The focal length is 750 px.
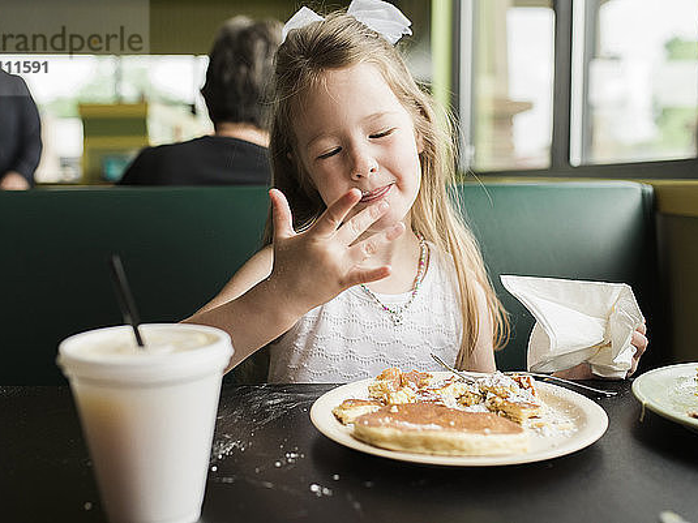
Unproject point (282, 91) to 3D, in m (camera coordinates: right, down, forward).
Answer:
(-0.12, -0.32, 1.41)

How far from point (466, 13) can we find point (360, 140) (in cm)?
332

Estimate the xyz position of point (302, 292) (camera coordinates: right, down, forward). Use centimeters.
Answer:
(-5, 4, 87)

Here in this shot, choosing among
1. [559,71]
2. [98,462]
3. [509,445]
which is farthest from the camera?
[559,71]

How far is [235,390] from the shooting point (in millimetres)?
876

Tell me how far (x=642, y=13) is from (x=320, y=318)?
5.95 ft

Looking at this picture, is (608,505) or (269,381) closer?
(608,505)

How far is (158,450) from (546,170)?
9.49 ft

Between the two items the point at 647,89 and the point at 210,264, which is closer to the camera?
the point at 210,264

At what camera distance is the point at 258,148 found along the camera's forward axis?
2204mm

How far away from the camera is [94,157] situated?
17.3ft

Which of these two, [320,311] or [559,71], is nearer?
[320,311]

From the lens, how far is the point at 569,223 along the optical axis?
5.63 feet

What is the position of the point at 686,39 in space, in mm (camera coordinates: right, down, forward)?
(982, -645, 2195)

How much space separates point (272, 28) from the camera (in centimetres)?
230

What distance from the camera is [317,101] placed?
1.30m

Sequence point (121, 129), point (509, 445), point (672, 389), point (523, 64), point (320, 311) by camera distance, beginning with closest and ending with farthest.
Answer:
point (509, 445), point (672, 389), point (320, 311), point (523, 64), point (121, 129)

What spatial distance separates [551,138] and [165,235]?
199 cm

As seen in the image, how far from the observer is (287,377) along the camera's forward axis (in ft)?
4.55

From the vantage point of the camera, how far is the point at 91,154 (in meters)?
5.30

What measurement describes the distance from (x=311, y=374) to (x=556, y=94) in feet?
6.93

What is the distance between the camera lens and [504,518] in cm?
54

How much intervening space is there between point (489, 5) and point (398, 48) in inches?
110
